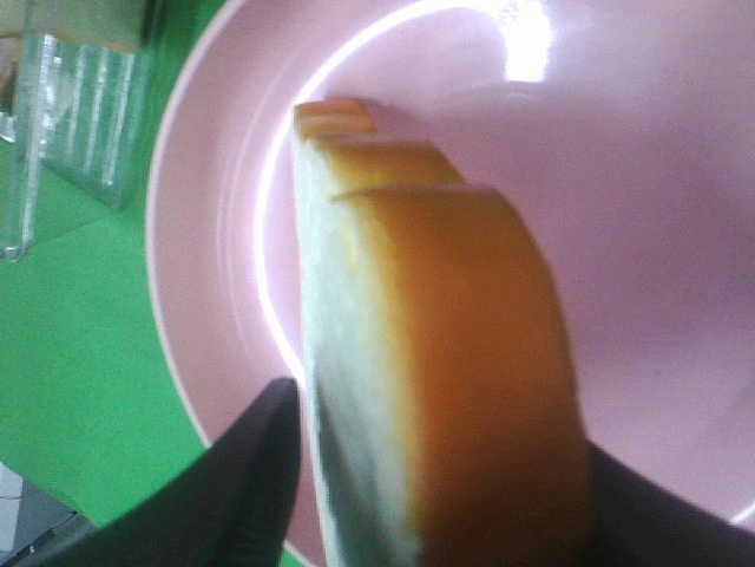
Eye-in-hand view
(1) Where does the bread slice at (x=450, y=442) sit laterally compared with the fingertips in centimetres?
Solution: right by 0.6 cm
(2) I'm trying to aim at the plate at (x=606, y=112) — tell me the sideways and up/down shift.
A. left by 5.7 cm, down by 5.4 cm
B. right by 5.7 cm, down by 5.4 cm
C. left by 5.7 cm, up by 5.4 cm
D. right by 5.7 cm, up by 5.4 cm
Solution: D
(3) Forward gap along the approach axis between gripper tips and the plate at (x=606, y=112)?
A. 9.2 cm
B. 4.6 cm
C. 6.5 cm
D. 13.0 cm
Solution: B
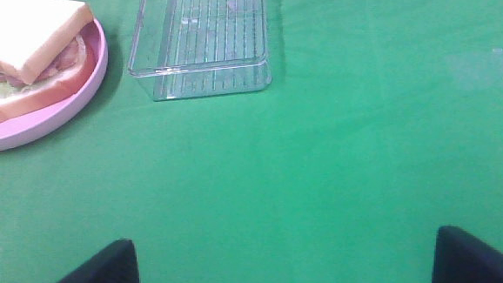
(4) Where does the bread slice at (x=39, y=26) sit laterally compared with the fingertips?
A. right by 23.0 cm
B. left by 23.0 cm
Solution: B
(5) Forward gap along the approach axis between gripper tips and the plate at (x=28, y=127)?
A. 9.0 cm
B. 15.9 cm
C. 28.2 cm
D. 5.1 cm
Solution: C
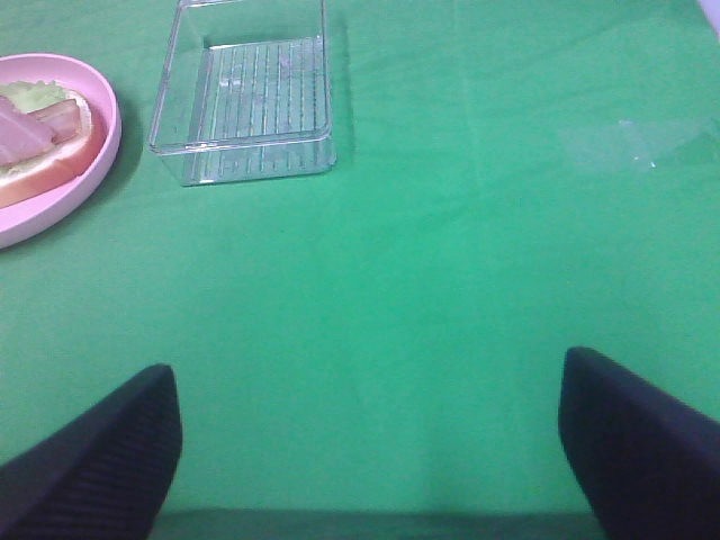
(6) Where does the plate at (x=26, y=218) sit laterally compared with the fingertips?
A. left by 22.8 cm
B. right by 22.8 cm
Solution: A
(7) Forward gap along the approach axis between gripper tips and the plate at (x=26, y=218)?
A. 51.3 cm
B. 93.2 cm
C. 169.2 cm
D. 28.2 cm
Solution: D
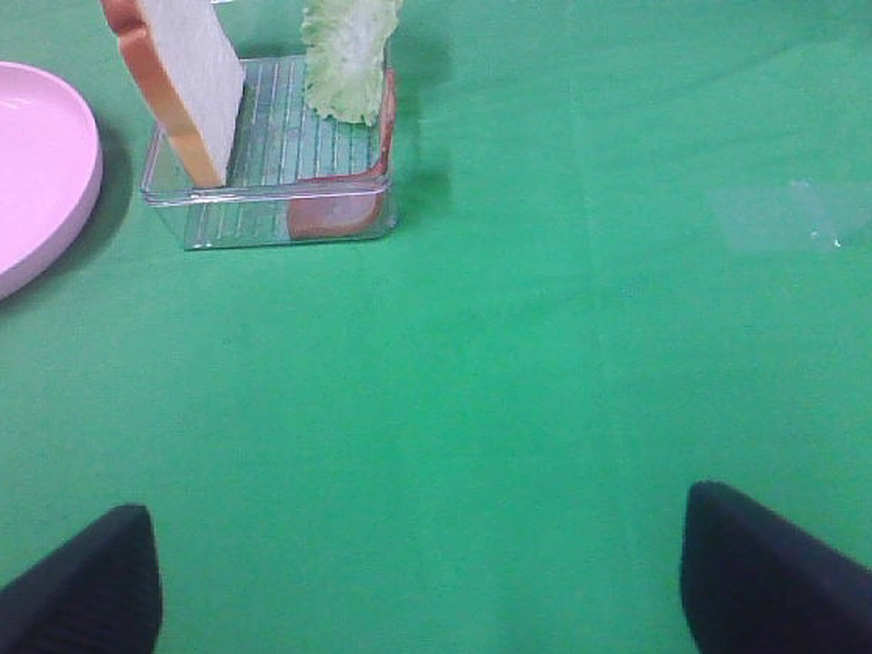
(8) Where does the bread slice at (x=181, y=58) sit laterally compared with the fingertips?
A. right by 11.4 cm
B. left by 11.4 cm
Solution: B
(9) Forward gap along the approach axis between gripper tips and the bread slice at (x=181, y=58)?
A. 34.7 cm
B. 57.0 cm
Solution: A
